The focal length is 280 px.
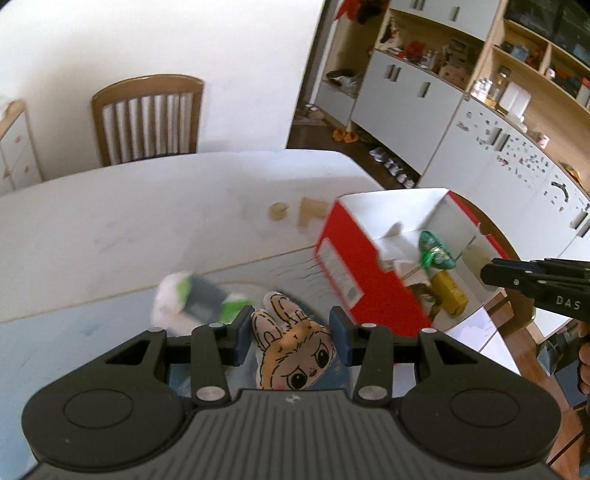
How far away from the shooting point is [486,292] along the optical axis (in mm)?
415

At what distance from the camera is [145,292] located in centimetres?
31.4

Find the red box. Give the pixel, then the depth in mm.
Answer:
(354, 273), 341 mm

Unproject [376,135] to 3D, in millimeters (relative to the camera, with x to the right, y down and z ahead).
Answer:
(776, -1022, 2303)

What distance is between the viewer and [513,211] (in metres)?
1.41

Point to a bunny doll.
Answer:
(295, 351)

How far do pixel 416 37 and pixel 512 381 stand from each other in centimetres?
286.8

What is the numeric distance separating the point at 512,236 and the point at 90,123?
247.3 centimetres

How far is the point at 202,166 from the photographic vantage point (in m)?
0.51

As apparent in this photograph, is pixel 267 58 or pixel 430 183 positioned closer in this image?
pixel 267 58

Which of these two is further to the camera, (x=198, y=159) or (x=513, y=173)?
(x=513, y=173)

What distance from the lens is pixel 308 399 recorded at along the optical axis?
2.29 inches

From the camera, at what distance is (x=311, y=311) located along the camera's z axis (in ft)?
1.16

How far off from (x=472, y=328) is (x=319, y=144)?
2275mm

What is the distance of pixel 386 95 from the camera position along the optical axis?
205.2 cm

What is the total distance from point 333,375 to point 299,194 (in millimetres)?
334

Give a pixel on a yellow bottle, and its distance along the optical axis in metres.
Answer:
[448,294], 0.391 metres

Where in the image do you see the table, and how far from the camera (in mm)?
[111, 222], 371 mm

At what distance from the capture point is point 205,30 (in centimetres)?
80.2

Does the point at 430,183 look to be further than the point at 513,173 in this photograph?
Yes

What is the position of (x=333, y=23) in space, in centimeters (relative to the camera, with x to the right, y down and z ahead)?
(43.7, -232.1, 214.7)
